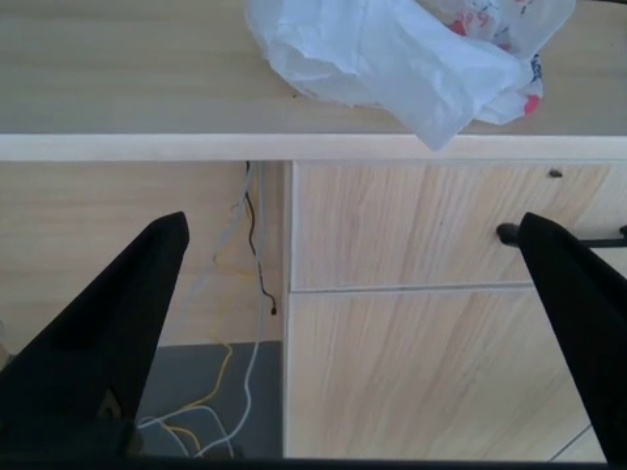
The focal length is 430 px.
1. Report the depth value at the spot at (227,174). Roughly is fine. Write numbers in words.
Eighty-five centimetres
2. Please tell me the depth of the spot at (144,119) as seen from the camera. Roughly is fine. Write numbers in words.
Twenty-seven centimetres
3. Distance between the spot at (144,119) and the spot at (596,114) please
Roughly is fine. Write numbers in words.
Thirty-two centimetres
